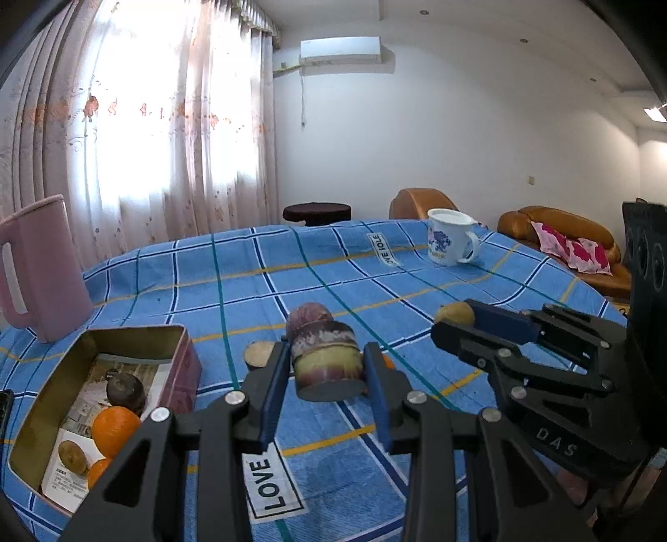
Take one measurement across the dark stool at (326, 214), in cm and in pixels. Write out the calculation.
True size ≈ 58.7 cm
Opposite edges: (282, 214), (351, 214)
Size in the image = 351 - 282 = 69 px
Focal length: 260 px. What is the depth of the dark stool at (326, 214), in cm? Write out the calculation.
Depth = focal length · true size / size in the image = 260 · 58.7 / 69 = 221.2 cm
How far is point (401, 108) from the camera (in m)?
2.004
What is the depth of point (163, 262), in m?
0.390
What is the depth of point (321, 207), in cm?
220.5
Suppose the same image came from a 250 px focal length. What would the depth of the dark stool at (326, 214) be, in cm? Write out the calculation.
Depth = focal length · true size / size in the image = 250 · 58.7 / 69 = 212.7 cm
